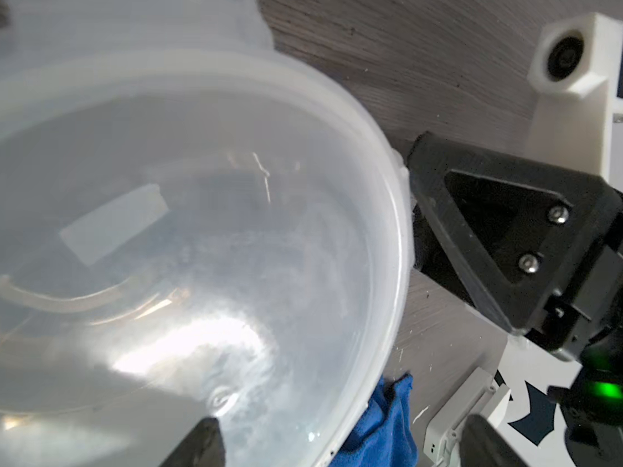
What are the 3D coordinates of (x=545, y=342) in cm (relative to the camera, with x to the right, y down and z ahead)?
(9.1, 4.0, 14.0)

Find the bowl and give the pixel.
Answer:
(80, 253)

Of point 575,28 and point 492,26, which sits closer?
point 575,28

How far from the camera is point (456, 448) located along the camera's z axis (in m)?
0.47

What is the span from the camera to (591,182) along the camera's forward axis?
12.5cm

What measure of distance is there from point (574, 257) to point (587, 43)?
0.299 feet

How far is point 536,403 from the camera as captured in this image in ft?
2.19

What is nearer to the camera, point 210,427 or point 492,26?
point 210,427

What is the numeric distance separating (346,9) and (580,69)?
0.11 metres

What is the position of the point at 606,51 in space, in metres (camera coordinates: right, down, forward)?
(0.124, -0.072, 0.148)

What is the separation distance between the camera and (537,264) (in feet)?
0.42

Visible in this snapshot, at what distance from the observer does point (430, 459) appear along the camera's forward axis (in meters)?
0.51

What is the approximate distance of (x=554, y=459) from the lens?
65.1 centimetres

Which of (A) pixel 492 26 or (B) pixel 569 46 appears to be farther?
(A) pixel 492 26

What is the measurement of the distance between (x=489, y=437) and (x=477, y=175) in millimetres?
82

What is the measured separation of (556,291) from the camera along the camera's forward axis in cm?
13.0

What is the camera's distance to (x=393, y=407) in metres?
0.34

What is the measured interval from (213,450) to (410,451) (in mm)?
318
